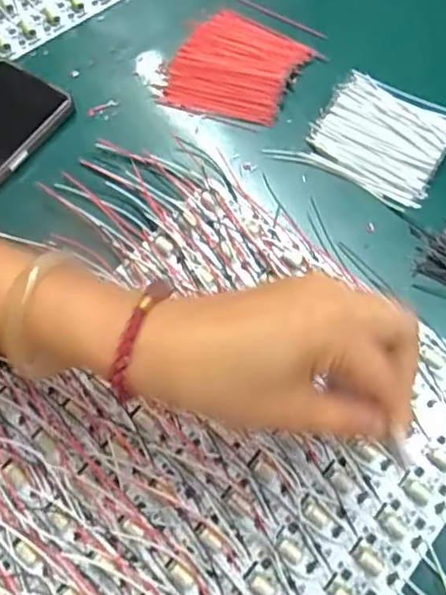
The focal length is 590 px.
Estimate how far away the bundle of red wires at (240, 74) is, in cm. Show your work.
Opposite edges: (159, 100), (322, 57)
True size ≈ 12.5 cm
Size in pixels = √((322 − 159)² + (100 − 57)²) = 169 px
Distance from the camera = focal length × true size ÷ size in pixels = 590 × 12.5 ÷ 169 = 43.6 cm
